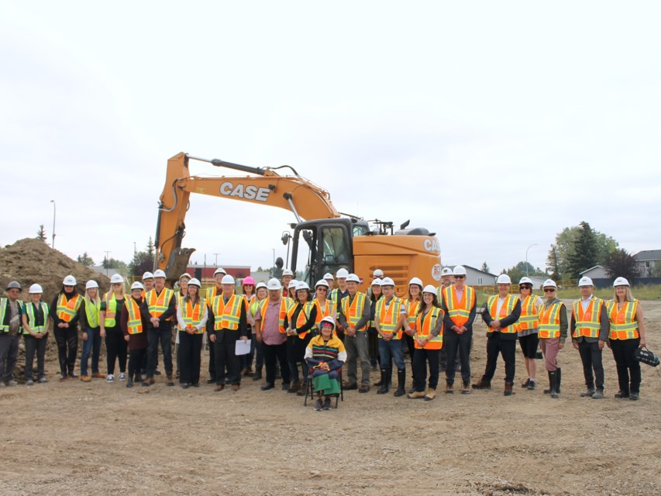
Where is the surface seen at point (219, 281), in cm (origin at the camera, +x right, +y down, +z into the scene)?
(-199, 61, 1028)

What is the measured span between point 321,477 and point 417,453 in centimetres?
115

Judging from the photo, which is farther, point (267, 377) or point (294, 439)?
point (267, 377)

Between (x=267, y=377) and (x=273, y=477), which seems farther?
(x=267, y=377)

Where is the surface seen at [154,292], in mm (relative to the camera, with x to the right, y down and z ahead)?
(-2931, 744, 9544)

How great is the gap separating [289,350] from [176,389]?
1.96 meters

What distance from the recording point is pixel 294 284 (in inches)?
384

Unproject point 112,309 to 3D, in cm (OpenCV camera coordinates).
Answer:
(-374, 106, 986)

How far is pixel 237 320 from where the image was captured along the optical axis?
9.16 metres

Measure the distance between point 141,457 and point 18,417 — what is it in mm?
2683

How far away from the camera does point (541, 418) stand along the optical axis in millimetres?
6973

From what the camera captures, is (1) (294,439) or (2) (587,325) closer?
(1) (294,439)

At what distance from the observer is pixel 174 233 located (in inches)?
506

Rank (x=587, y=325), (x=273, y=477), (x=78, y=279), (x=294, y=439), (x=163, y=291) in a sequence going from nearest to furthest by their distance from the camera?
1. (x=273, y=477)
2. (x=294, y=439)
3. (x=587, y=325)
4. (x=163, y=291)
5. (x=78, y=279)

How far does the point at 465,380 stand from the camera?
8.64 metres

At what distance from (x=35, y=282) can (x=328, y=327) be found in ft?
24.8

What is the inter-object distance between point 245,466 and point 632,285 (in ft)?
155

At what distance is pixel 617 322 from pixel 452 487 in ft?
14.5

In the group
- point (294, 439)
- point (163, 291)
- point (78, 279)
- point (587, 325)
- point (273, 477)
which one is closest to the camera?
point (273, 477)

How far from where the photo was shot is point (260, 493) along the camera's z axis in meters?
4.76

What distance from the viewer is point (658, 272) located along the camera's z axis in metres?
52.0

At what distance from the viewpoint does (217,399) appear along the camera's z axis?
329 inches

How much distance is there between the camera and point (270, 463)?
5516mm
